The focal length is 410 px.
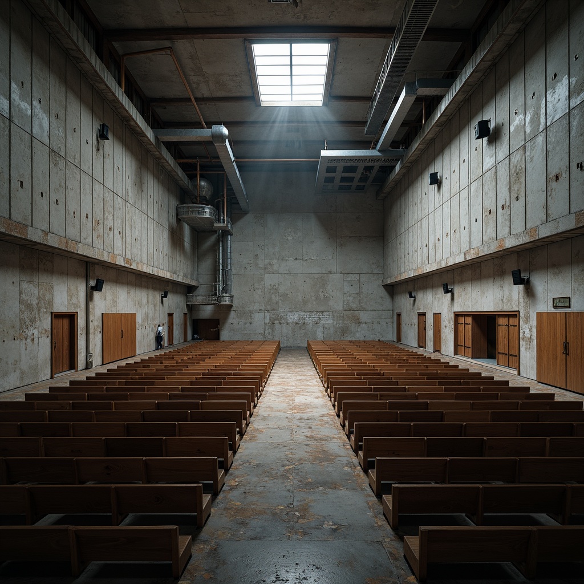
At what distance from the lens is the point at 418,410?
225 inches

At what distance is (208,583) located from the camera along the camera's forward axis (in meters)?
2.69

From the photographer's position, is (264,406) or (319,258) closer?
(264,406)

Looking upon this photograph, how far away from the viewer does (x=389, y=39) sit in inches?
556

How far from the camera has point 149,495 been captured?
2.97 m

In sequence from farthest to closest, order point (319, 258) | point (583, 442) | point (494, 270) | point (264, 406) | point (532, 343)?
point (319, 258), point (494, 270), point (532, 343), point (264, 406), point (583, 442)

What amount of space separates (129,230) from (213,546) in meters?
14.8

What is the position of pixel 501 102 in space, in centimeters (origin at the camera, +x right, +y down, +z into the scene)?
(597, -540, 1160)

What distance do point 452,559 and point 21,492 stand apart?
116 inches

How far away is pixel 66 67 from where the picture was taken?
1141 cm

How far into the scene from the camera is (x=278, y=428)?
669cm

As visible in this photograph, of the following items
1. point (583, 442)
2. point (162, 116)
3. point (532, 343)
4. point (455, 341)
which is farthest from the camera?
point (162, 116)

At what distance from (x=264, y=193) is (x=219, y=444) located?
23661 mm

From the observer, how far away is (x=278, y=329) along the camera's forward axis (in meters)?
26.3

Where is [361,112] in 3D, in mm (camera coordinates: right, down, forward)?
(3337, -8594, 19406)

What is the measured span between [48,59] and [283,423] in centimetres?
1091

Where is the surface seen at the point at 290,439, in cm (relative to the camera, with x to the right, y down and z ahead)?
(-3, 220, 607)

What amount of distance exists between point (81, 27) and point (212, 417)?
13287 mm

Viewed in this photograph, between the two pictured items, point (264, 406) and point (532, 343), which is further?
point (532, 343)

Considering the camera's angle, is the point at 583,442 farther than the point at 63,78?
No

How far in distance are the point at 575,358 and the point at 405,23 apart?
29.7ft

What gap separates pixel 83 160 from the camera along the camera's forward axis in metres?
12.5

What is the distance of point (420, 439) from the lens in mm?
4203
